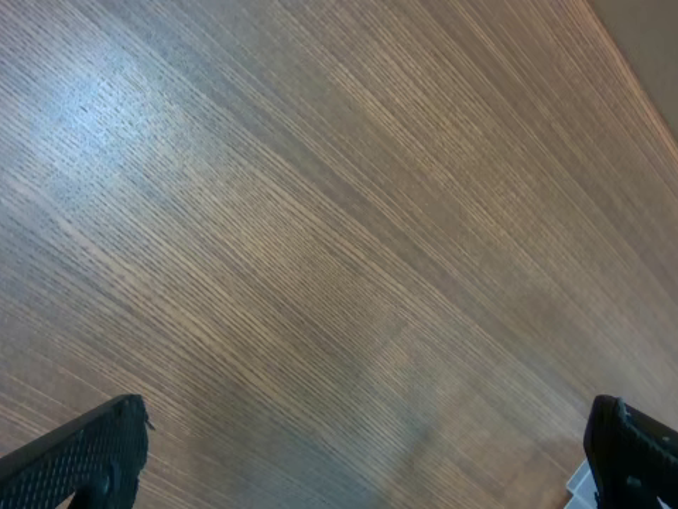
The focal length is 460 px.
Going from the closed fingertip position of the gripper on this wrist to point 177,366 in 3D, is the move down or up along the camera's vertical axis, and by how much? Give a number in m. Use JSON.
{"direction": "down", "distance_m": 0.032}

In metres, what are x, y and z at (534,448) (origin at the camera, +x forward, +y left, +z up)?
(0.350, -0.155, -0.153)

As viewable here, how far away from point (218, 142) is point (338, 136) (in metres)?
0.074

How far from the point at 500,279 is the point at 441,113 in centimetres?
12.7

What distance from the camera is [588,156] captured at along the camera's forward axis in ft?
1.141

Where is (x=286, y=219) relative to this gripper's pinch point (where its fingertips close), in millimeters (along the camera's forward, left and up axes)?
(193, 38, 55)

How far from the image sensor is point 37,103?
0.250 m

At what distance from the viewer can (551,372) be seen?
1.148ft

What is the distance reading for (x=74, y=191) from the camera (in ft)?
0.842

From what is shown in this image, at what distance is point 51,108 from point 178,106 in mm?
63

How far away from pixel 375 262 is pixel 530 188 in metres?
0.135

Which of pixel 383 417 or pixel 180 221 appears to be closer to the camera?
pixel 180 221

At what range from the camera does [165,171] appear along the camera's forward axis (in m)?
0.268

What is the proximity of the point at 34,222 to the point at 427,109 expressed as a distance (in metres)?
0.242

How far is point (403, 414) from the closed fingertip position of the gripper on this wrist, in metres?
0.239

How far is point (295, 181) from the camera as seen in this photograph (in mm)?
288

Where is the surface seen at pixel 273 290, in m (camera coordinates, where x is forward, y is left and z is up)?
(0.288, 0.040, -0.022)

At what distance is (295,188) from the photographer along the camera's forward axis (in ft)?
0.947

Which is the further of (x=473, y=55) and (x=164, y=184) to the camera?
(x=473, y=55)

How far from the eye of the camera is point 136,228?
0.266 metres

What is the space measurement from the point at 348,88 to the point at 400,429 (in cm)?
23.2

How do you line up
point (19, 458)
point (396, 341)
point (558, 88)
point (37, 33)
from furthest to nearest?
point (558, 88) → point (396, 341) → point (37, 33) → point (19, 458)

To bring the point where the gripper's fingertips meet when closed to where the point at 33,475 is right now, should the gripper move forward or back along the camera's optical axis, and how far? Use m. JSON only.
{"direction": "back", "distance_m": 0.027}

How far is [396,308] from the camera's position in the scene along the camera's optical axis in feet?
1.021

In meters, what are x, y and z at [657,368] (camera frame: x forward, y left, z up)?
(0.381, -0.280, -0.100)

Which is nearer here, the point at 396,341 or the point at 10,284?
the point at 10,284

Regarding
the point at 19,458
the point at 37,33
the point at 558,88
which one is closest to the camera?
the point at 19,458
